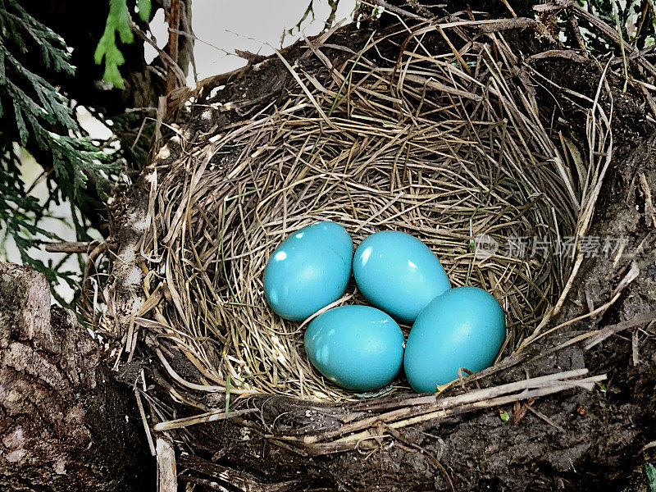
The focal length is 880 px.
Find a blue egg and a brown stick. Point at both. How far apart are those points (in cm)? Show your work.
Blue egg: at (453, 337), depth: about 20.9 cm
Brown stick: at (71, 247), depth: about 23.1 cm
Gap across the image: about 9.9 cm
Depth gap = 23.1 - 20.9 = 2.2 cm
Total distance = sqrt(gap across the image^2 + depth gap^2) = sqrt(9.9^2 + 2.2^2) = 10.1 cm
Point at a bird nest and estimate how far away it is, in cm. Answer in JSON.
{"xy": [366, 183], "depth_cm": 25.4}
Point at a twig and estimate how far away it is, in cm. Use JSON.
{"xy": [448, 403], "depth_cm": 18.2}
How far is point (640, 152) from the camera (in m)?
0.198
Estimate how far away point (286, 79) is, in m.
0.239
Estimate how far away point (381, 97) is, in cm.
24.2
